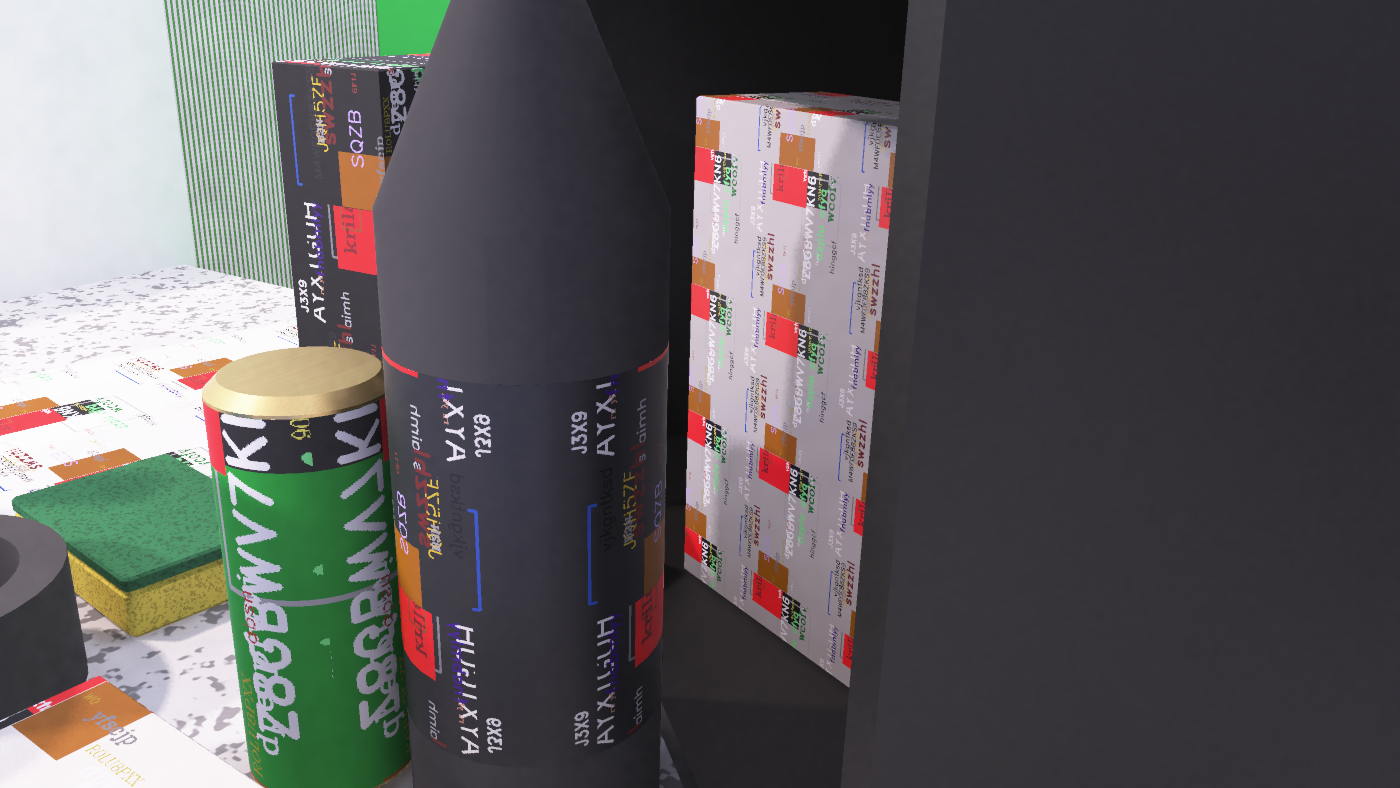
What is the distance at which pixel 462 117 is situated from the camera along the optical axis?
0.850 ft

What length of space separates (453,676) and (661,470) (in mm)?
78

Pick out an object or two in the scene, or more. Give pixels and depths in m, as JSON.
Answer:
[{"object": "can", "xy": [310, 564], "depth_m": 0.315}]

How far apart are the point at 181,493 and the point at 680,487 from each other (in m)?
0.224

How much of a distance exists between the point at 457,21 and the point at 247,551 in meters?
0.158

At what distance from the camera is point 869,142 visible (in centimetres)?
33.6

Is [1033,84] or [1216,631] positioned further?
[1216,631]

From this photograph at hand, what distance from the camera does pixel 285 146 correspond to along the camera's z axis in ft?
1.599

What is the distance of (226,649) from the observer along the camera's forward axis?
42.5 centimetres

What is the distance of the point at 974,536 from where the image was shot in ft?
0.660

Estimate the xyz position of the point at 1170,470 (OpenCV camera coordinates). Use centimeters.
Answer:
(8.8, 1.4, 20.9)

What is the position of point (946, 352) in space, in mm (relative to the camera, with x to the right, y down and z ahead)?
(41, -7, 187)

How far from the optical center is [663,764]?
0.370 metres

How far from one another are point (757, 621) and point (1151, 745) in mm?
212

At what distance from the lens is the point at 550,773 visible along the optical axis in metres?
0.307

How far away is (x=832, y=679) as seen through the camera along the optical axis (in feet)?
1.301

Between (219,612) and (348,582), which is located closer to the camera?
(348,582)

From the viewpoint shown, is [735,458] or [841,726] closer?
[841,726]
